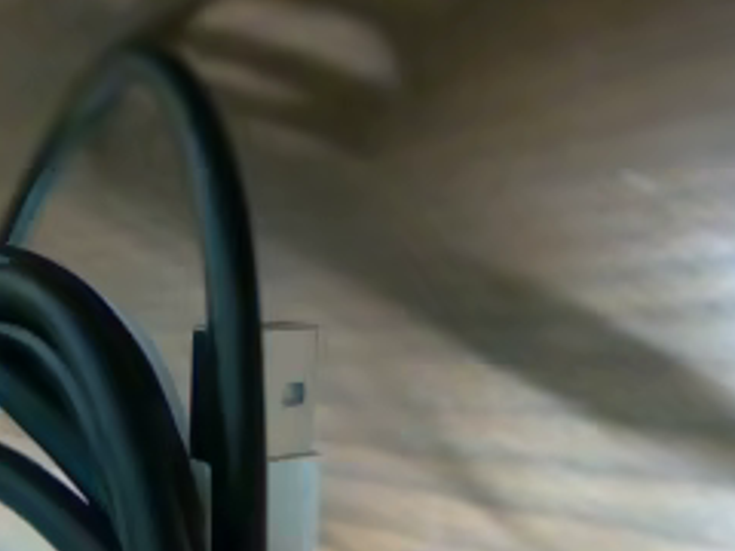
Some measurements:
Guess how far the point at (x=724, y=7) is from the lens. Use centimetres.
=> Depth: 7.9 centimetres.
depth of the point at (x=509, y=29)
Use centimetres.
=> It's roughly 9.0 centimetres from the lens.
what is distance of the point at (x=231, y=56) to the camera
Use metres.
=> Roughly 0.110 metres from the viewpoint.
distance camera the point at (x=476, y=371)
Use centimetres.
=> 12.3 centimetres from the camera.
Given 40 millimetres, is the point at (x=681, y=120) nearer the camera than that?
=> No.
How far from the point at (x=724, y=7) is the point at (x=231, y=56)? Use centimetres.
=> roughly 5.2 centimetres
